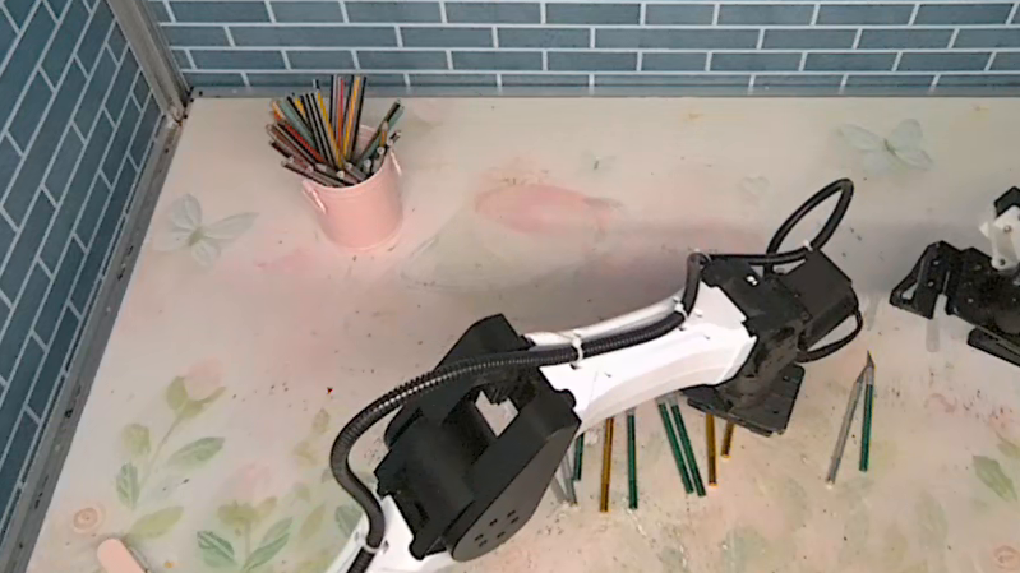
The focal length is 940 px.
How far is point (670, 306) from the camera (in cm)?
66.4
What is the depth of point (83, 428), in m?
0.946
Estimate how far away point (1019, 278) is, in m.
0.765
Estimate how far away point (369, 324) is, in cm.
101.6
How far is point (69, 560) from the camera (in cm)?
85.7
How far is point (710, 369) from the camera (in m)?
0.667
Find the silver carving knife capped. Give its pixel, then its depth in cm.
(836, 458), 91.9 cm
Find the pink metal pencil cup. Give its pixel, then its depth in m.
(365, 213), 1.024 m
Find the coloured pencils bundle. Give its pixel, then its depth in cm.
(318, 129), 100.0 cm
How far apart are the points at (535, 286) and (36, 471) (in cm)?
54.1
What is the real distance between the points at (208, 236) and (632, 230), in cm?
49.2
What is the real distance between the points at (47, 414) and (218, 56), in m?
0.480
